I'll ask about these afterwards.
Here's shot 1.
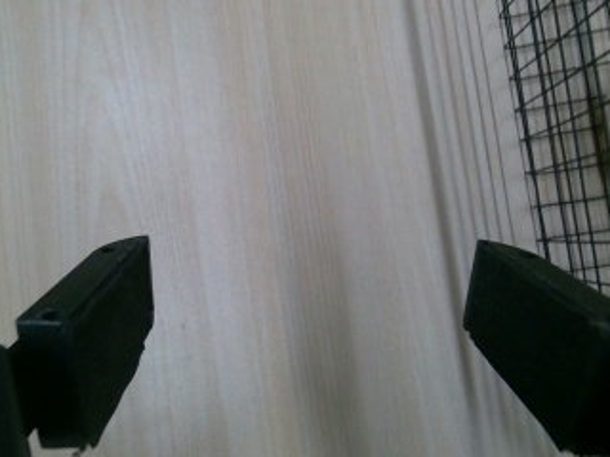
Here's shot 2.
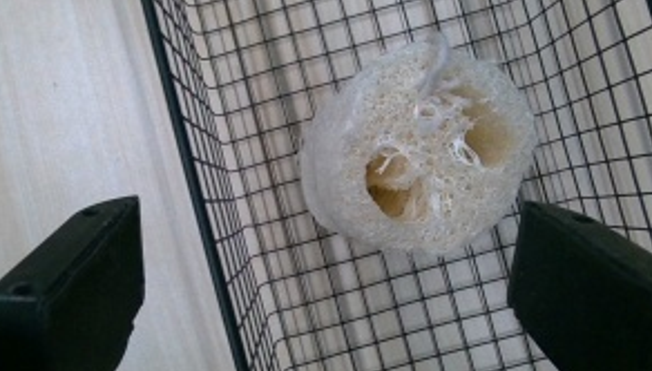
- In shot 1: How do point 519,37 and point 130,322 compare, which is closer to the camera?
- It looks like point 130,322 is nearer.
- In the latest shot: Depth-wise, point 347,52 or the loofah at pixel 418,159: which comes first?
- The loofah at pixel 418,159 is the nearer one.
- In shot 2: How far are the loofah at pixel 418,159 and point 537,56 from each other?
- About 120 mm, straight-line.
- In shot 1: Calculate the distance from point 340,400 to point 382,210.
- Around 81 mm.
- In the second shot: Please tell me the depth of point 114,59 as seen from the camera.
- Roughly 220 mm from the viewpoint.
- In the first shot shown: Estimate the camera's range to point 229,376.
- Approximately 173 mm.
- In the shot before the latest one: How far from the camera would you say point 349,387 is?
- Its depth is about 173 mm.
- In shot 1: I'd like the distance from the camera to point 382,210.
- The camera is 176 mm from point 382,210.
